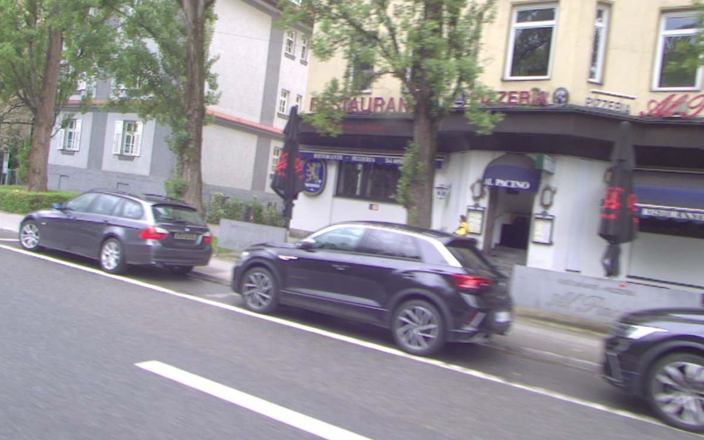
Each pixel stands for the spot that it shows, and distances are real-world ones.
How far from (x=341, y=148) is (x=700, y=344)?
17.7 meters

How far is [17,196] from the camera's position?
2001 centimetres

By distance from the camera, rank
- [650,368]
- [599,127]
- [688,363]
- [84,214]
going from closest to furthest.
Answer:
[688,363] < [650,368] < [84,214] < [599,127]

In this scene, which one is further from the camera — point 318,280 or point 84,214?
point 84,214

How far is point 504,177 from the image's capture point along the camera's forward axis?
54.3 feet

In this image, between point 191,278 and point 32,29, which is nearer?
point 191,278

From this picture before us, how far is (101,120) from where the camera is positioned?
31.6 m

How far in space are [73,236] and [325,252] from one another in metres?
5.86

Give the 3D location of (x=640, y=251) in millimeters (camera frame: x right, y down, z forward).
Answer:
(8199, 854, 16544)

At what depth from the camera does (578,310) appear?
10.1m

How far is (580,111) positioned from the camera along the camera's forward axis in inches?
594

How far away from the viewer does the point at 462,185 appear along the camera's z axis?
1841 centimetres

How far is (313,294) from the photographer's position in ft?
26.1

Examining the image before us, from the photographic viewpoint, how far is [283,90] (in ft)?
112

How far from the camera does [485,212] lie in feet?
57.7

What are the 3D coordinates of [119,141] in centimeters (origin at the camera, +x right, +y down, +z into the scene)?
(-1213, -392, 3057)

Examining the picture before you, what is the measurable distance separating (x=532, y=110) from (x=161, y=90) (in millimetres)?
10740

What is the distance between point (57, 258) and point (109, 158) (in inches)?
835

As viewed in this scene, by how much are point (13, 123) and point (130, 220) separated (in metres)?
33.5

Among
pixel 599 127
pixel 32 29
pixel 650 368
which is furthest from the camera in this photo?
pixel 32 29

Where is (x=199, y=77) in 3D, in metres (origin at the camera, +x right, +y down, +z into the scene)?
(-4.50, -4.03, 17.21)

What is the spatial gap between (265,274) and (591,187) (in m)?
11.6

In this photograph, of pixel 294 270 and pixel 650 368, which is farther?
pixel 294 270
